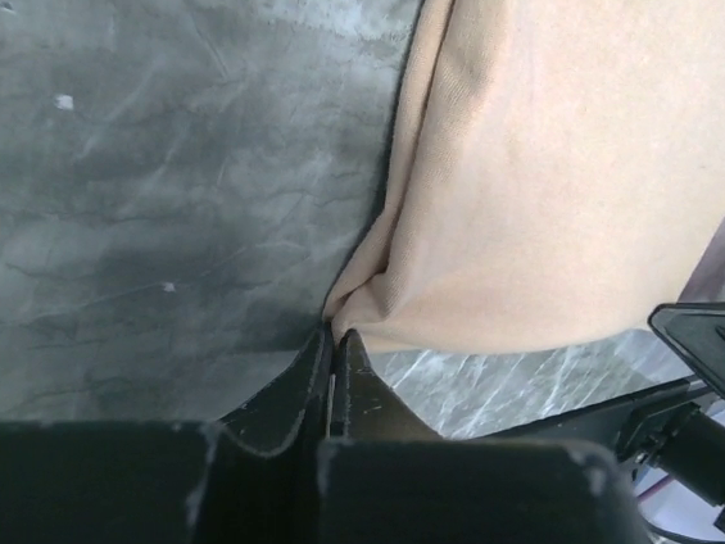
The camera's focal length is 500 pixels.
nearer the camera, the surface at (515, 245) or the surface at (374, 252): The surface at (374, 252)
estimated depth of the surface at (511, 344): 0.20 m
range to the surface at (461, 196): 0.14 m
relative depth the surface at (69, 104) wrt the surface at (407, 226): -0.05 m
